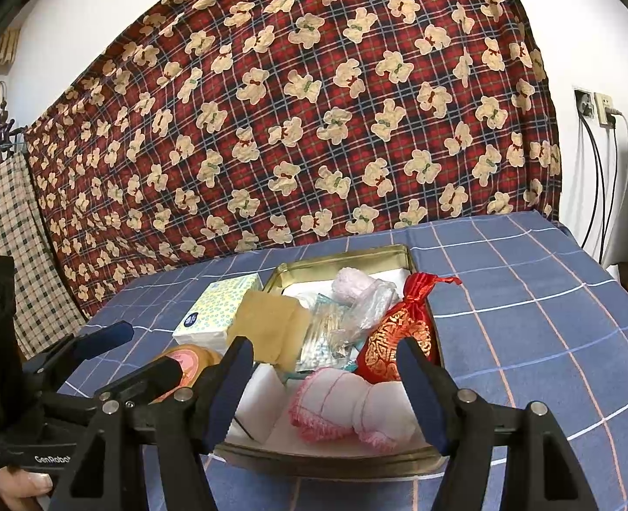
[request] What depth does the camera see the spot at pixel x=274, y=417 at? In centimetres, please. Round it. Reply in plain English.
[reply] Roughly 21 cm.
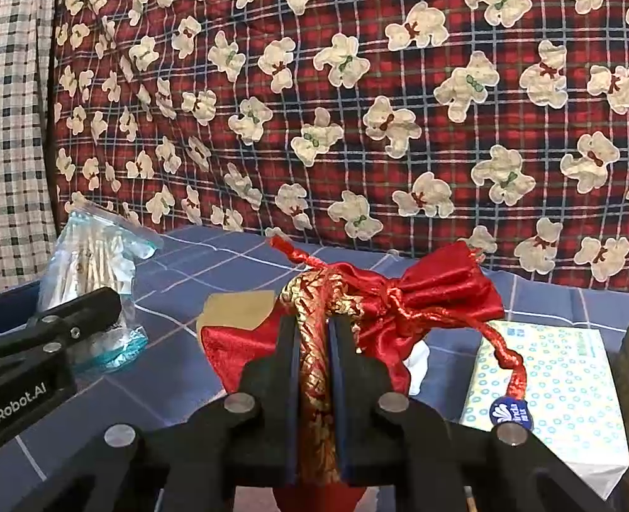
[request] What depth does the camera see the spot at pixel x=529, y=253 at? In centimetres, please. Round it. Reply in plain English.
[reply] Roughly 43 cm.
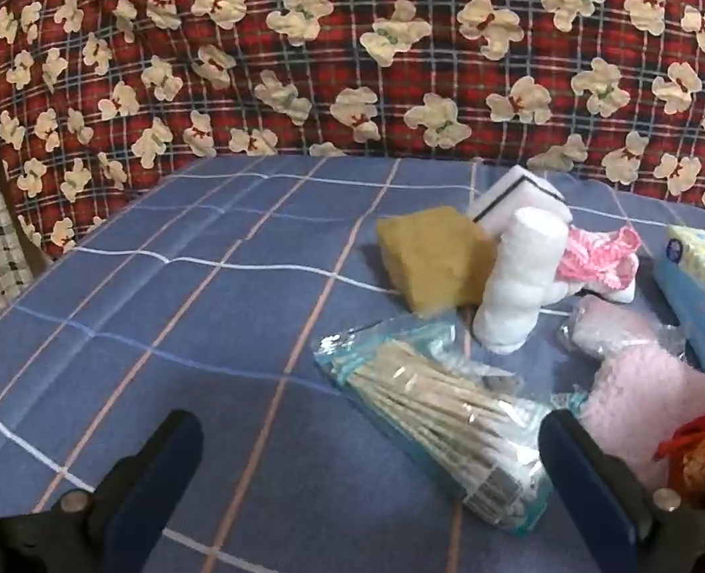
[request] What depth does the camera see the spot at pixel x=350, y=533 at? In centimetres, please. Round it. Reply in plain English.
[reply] Roughly 13 cm.
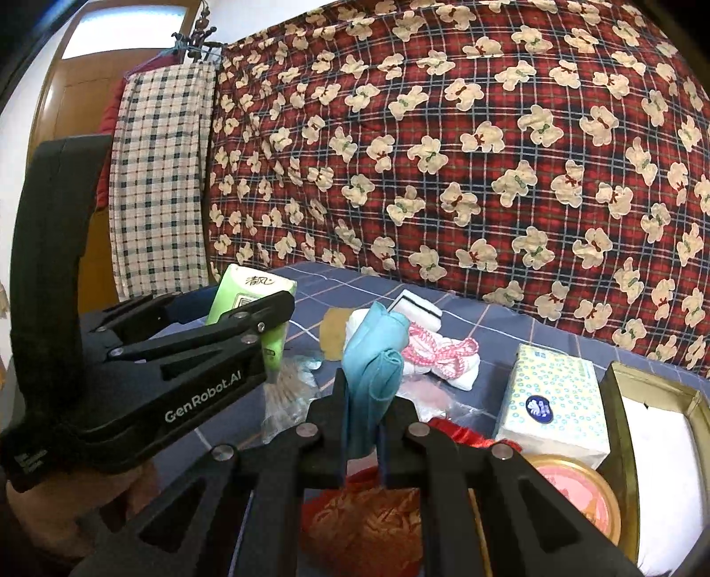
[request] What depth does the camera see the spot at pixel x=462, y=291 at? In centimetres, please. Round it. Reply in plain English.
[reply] Roughly 48 cm.
